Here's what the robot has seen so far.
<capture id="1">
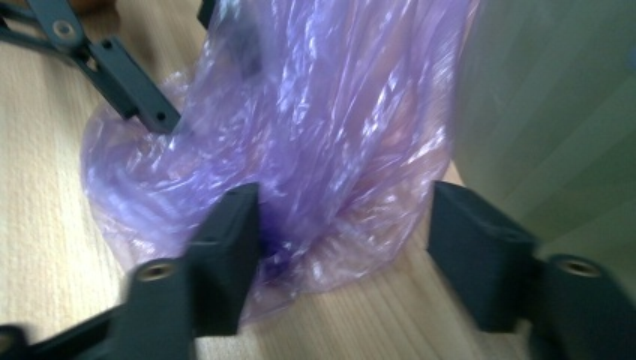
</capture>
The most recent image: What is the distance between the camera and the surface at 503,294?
2.6 in
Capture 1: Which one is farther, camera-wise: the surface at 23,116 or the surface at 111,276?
The surface at 23,116
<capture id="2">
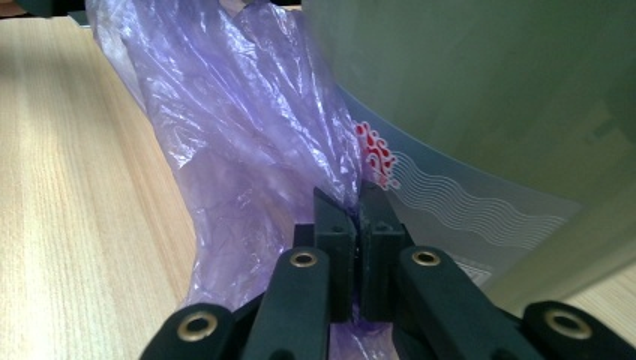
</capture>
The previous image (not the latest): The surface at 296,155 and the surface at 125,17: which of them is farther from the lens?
The surface at 125,17
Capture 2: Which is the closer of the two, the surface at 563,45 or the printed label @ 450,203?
The surface at 563,45
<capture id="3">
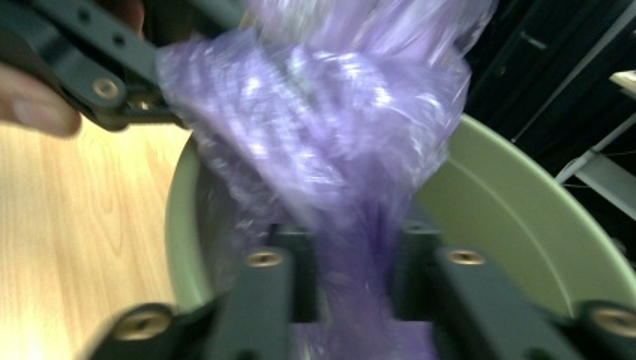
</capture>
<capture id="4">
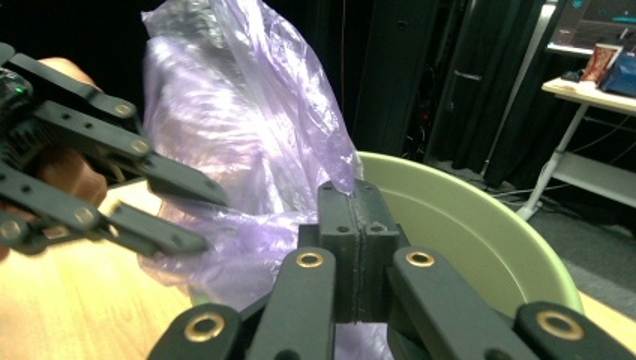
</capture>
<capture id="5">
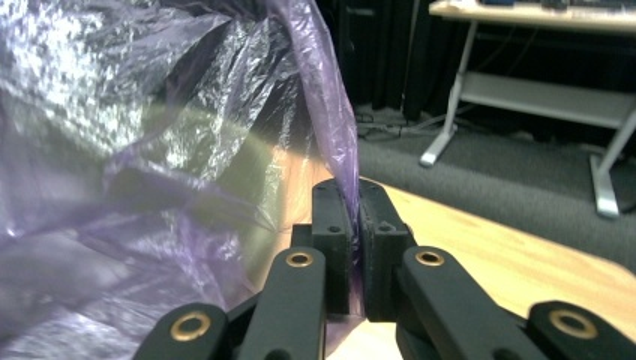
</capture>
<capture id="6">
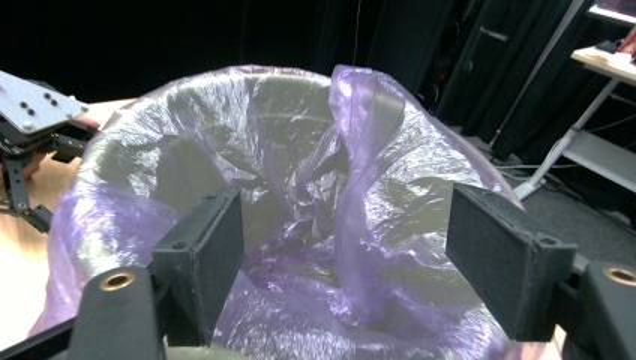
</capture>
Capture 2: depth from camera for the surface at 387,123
3.8 in
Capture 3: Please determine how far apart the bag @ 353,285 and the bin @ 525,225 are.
6.4 in
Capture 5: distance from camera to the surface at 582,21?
43.7 in
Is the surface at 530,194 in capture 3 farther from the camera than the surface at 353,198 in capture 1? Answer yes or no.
Yes
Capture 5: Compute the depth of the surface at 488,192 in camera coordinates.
59.6 in
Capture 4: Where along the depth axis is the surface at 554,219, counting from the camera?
70.9 in
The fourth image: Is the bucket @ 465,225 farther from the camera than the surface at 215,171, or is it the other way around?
The bucket @ 465,225
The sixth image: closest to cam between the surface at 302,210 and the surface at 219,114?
The surface at 219,114
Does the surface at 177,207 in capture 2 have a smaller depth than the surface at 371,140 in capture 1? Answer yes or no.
No
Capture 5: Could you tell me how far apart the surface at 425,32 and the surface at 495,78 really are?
18.2 in
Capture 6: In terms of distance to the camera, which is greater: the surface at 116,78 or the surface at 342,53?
The surface at 342,53
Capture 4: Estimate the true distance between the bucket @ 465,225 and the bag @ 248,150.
7.8 in
